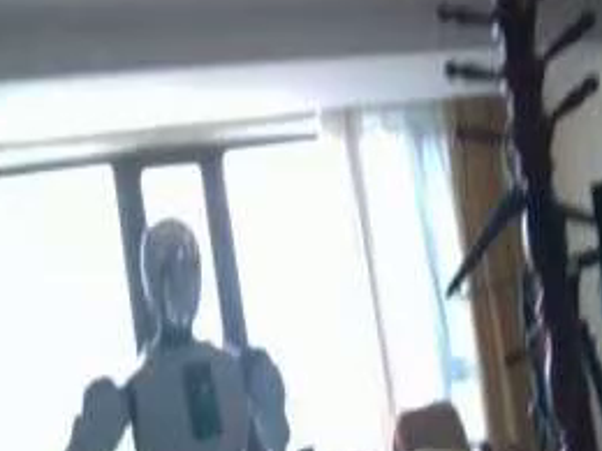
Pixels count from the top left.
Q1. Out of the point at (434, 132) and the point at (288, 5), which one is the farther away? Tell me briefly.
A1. The point at (434, 132), I'd say.

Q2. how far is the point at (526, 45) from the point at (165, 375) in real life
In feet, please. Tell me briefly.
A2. Around 3.2 feet.

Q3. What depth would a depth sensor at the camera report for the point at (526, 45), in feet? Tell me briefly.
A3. Roughly 5.0 feet from the viewpoint.

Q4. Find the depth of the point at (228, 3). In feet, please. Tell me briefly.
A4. I'd say 12.6 feet.

